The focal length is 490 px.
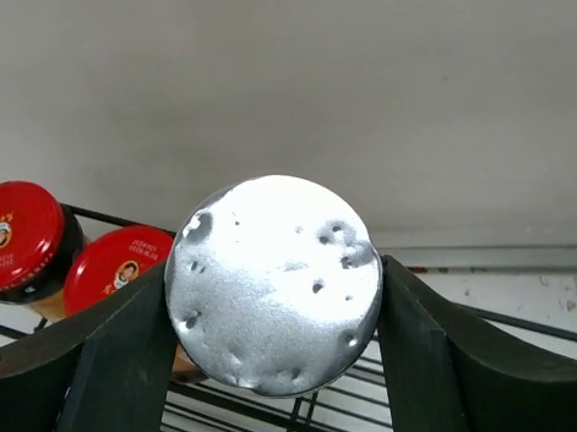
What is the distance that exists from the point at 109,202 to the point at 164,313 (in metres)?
0.379

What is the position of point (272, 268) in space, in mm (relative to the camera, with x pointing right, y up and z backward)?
(-4, -13, -123)

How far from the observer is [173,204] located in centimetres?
47.8

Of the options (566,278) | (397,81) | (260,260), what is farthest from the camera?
(566,278)

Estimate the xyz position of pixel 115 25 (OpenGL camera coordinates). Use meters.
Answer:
(-0.100, 0.111, -0.279)

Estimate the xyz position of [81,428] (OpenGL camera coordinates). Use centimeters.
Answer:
(-3.4, -3.5, -8.0)

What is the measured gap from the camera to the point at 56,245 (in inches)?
10.47

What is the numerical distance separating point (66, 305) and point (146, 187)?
0.718ft

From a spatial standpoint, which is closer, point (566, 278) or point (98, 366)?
point (98, 366)

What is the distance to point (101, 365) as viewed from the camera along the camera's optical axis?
8.8 centimetres

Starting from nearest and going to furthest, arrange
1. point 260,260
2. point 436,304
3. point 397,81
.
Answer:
point 436,304 → point 260,260 → point 397,81

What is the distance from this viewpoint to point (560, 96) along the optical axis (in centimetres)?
31.7

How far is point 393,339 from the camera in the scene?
123 millimetres

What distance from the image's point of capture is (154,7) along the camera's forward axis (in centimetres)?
26.7

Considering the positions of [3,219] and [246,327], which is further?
[3,219]

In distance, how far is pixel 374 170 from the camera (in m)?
0.412

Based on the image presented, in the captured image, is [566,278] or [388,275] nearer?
[388,275]

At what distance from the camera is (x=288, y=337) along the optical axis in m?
0.119

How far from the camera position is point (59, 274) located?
0.273 metres

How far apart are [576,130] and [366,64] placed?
17.3cm

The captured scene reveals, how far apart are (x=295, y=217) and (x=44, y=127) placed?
31.7 cm

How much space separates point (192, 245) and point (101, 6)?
20.5cm
